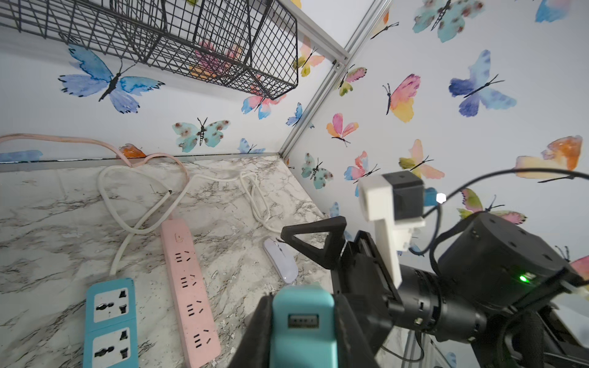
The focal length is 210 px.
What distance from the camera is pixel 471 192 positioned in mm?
554

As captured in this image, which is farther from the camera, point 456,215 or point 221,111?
point 456,215

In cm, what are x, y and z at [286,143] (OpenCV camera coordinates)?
(-4.5, -17.0, 85.7)

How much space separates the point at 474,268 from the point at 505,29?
60.6 cm

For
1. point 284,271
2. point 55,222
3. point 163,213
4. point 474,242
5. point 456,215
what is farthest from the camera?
point 456,215

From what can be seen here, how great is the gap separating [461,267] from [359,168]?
56.5cm

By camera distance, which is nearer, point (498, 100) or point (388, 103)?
point (498, 100)

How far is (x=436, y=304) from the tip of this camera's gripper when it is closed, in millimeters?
159

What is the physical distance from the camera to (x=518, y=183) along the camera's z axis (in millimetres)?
498

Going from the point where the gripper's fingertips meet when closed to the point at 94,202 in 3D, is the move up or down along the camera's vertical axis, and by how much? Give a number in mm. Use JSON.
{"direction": "up", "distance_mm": 27}

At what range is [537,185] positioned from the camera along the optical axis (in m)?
0.479

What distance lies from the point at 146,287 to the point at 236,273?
0.503ft

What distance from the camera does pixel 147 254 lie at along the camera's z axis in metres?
0.358

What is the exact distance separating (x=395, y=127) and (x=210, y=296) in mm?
645

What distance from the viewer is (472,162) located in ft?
1.786

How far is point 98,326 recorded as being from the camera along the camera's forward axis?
253mm

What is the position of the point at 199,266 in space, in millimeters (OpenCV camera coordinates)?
(-189, 141, 397)

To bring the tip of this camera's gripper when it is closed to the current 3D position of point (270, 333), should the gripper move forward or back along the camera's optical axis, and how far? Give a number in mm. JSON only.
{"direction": "back", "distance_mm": 18}

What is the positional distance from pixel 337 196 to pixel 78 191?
69.0 centimetres

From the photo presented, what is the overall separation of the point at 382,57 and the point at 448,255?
2.066 ft

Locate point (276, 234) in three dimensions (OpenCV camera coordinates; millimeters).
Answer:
(-57, 119, 563)

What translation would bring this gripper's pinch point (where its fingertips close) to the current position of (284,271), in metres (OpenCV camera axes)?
(-0.031, 0.136, 0.393)

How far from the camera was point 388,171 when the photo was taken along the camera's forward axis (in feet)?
2.205

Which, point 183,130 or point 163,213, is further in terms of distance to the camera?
point 183,130

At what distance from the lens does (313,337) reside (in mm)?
81

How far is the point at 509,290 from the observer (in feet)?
0.514

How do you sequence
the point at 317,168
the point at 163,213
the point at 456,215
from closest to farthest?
the point at 163,213, the point at 456,215, the point at 317,168
